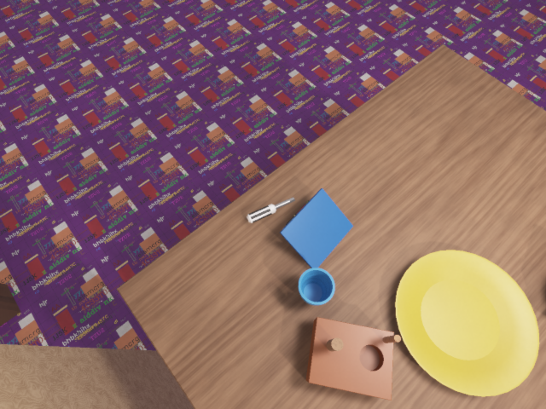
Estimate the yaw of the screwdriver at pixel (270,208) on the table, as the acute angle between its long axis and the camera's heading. approx. 65°
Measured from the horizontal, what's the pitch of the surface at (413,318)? approx. 23°
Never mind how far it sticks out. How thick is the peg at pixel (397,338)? approx. 0.8 centimeters
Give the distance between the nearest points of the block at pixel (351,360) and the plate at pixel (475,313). approx. 1.6 centimeters
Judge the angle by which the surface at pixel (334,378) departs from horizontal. approx. 0°
